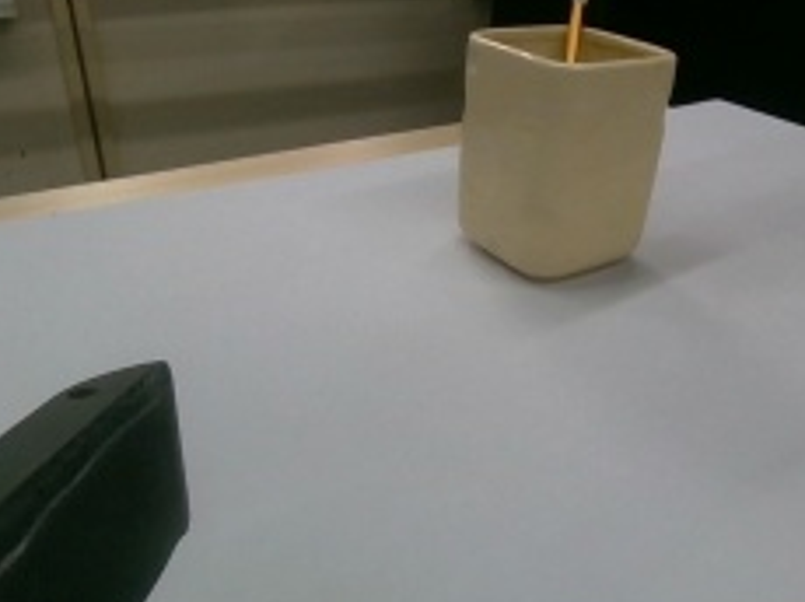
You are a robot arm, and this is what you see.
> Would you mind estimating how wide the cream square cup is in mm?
96
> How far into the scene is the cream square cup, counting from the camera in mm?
345
